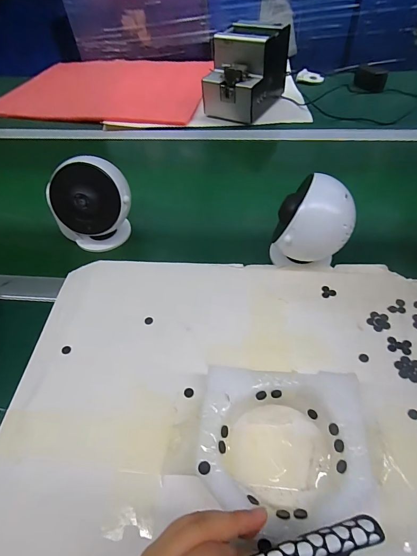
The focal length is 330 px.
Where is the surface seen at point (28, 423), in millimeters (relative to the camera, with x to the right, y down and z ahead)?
(-188, 152, 339)

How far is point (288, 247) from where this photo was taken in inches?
15.79

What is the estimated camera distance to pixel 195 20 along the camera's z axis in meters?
0.96

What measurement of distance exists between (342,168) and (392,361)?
2.627 ft

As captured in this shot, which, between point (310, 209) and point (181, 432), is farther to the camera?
point (310, 209)

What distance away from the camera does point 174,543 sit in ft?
0.63

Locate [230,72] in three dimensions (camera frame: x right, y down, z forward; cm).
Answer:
(4.6, -43.3, 70.3)

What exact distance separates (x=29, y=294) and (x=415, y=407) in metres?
0.51

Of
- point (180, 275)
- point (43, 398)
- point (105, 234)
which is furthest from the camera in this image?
point (105, 234)

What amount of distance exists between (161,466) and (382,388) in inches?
9.43

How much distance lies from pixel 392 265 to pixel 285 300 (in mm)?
760

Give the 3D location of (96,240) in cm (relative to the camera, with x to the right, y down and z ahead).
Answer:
(-17.8, -5.9, 52.1)

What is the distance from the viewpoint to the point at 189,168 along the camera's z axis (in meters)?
1.25

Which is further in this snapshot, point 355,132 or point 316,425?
point 355,132

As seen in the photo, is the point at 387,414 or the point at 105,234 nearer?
the point at 387,414

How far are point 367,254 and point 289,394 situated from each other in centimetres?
87.4

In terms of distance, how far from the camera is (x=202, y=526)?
7.78 inches

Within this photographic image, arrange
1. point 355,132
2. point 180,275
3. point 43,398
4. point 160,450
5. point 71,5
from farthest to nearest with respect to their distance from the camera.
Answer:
1. point 71,5
2. point 355,132
3. point 180,275
4. point 43,398
5. point 160,450

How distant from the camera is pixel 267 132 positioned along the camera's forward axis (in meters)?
0.77

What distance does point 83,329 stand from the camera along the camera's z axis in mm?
404

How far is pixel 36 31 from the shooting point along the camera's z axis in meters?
1.98

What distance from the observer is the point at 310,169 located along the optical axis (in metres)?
1.02

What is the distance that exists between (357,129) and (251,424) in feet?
2.27
